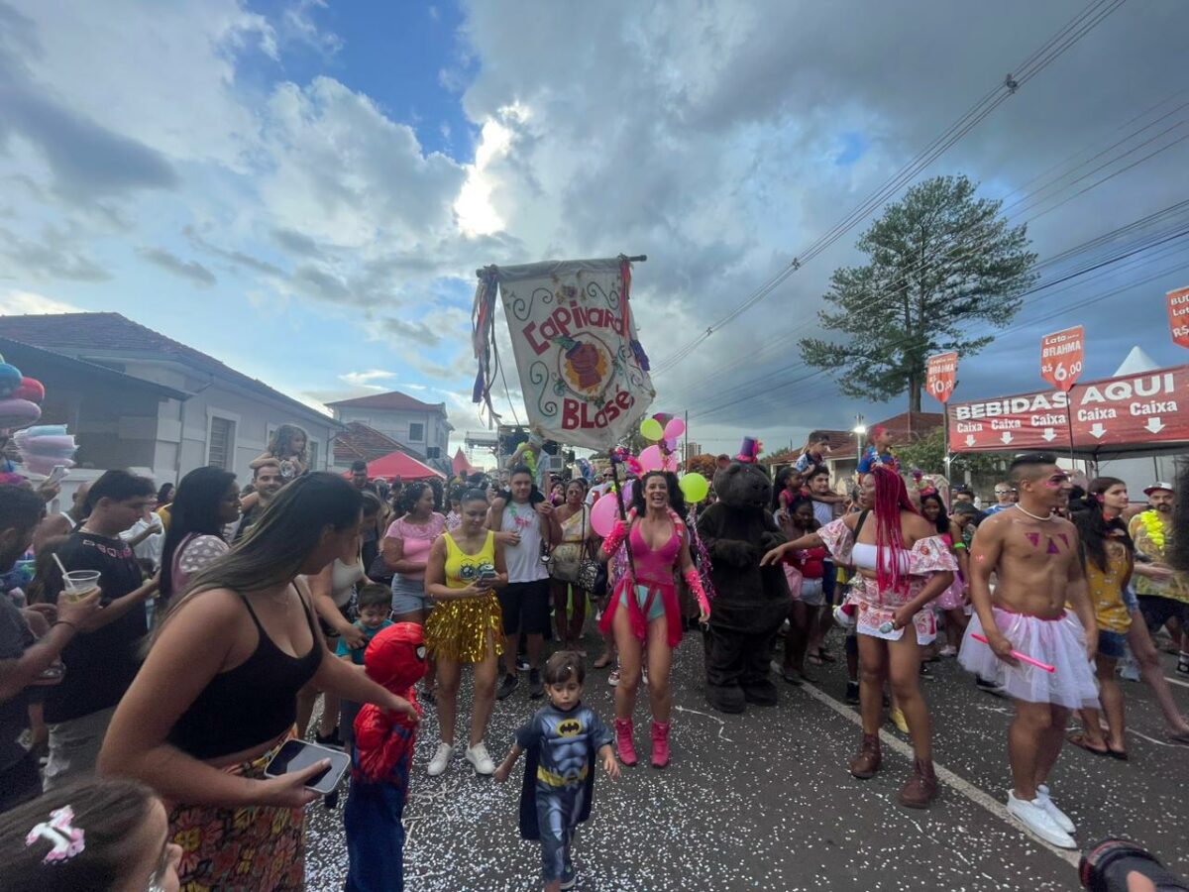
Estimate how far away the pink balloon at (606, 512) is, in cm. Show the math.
Endpoints: (605, 494), (605, 537)
Real size ≈ 34.1 cm
Size in pixels = 537 − 494 = 43 px
Focal length ≈ 530 px
Depth = focal length × real size / size in pixels = 530 × 34.1 / 43 = 420.3 cm
